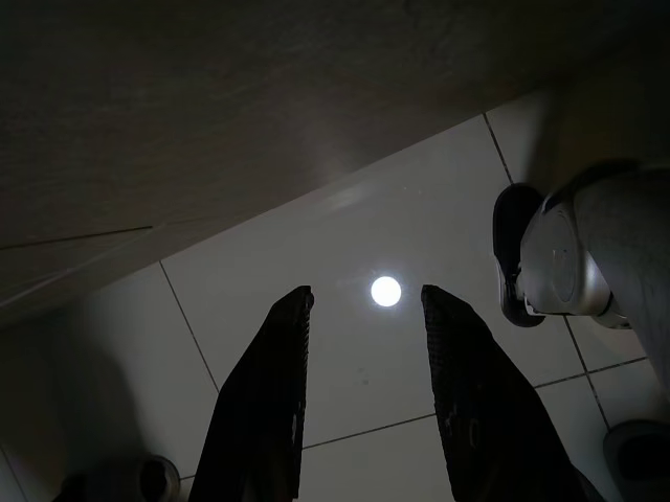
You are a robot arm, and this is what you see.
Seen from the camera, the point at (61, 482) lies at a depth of 88.6 cm.
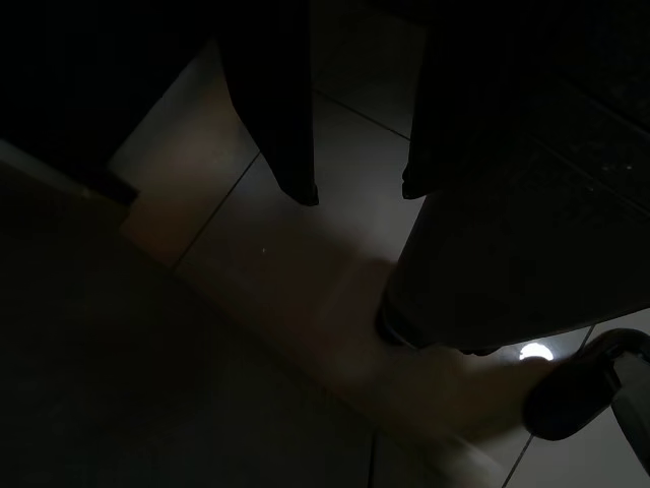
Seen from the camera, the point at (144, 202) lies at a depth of 68.6 cm.
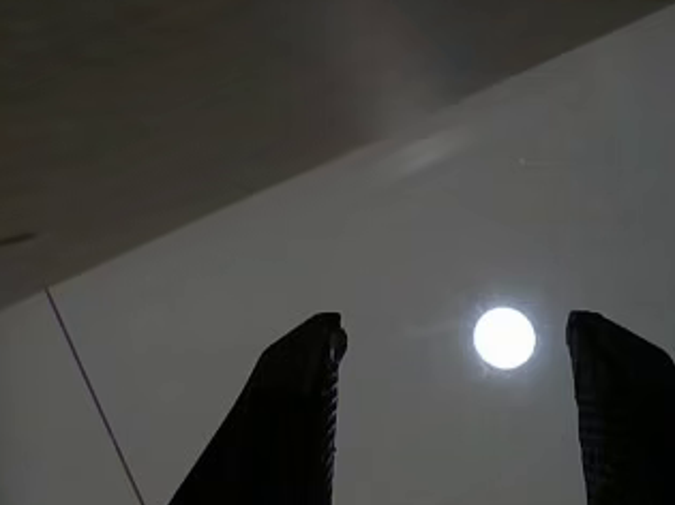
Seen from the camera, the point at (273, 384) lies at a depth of 8.9 cm.
